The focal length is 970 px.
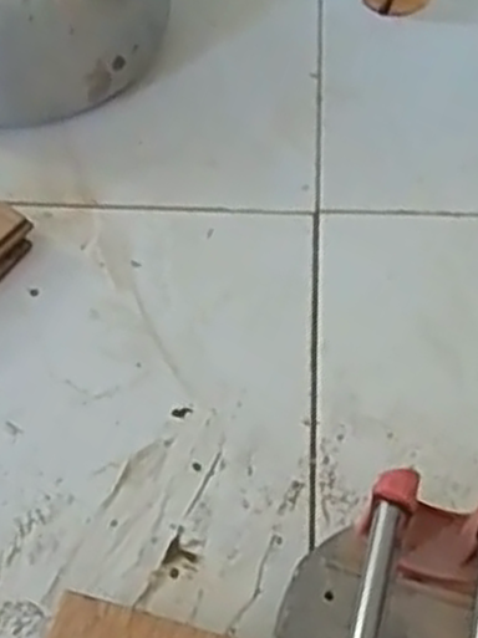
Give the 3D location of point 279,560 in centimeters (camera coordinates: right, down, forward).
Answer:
(2.3, 14.2, 58.2)

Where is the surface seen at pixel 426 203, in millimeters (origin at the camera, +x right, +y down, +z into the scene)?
(141, -88, 746)

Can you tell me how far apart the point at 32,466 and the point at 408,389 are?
0.249 m

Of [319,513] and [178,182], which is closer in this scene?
[319,513]

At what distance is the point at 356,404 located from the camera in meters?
0.642

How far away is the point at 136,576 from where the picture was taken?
0.575 metres

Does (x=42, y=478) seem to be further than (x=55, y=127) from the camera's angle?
No

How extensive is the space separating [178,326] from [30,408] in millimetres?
117

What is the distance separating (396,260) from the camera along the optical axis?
2.329ft

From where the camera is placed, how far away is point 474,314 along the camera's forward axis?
0.681 metres

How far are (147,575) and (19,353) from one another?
7.25 inches

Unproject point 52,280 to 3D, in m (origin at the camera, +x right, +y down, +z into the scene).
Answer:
(-0.136, -0.028, 0.702)

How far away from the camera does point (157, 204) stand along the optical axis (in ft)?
2.462

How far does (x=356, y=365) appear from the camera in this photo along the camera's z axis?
0.659m

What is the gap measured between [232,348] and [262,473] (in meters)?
0.095

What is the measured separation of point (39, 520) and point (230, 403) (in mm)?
144

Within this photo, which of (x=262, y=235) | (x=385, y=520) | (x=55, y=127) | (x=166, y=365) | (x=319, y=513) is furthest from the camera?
(x=55, y=127)

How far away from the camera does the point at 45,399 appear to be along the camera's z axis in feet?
2.111

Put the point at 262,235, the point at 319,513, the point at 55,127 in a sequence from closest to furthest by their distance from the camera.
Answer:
the point at 319,513
the point at 262,235
the point at 55,127

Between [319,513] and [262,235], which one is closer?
[319,513]

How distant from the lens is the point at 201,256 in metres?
0.715

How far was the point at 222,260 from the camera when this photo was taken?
71.3 centimetres

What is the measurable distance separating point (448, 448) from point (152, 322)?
0.702ft
